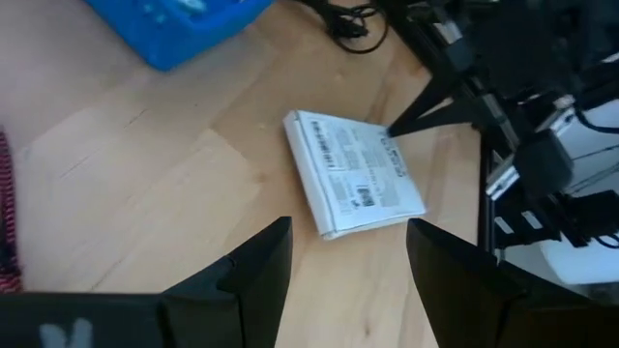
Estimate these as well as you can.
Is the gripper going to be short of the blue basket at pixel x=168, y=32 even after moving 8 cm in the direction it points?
No.
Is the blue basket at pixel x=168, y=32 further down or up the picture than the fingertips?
Up.
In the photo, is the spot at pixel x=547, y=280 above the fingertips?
No.
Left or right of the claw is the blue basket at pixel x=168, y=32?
Left.
